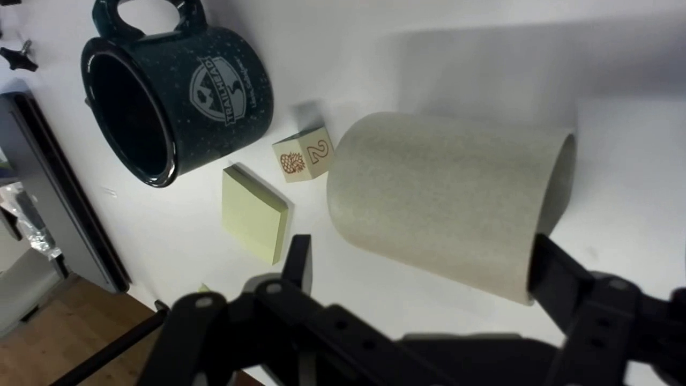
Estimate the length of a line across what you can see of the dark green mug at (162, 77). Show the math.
Real size ≈ 12.5 cm
Edges: (93, 112), (241, 38)
Size in pixels = sqrt((241 - 93)^2 + (112 - 38)^2) = 165 px
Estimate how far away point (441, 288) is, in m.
0.29
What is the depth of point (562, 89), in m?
0.18
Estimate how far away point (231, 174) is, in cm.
37.8
